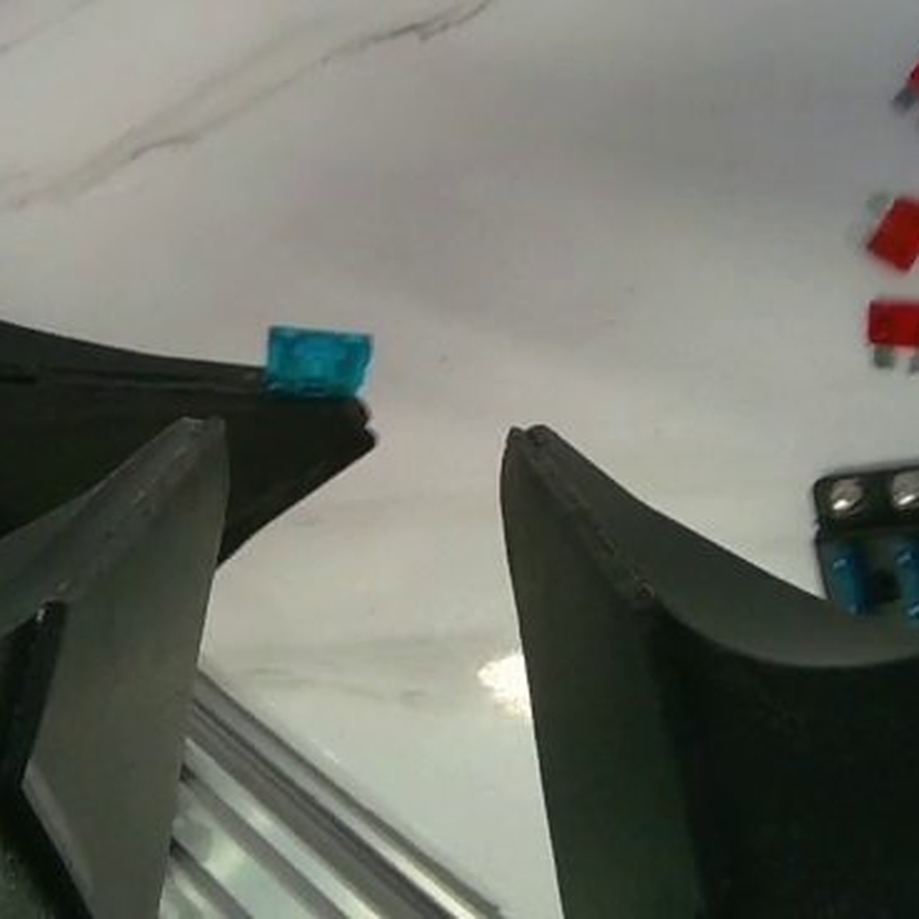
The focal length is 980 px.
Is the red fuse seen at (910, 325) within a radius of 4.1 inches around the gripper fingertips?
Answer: no
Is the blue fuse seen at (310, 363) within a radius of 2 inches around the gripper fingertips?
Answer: yes
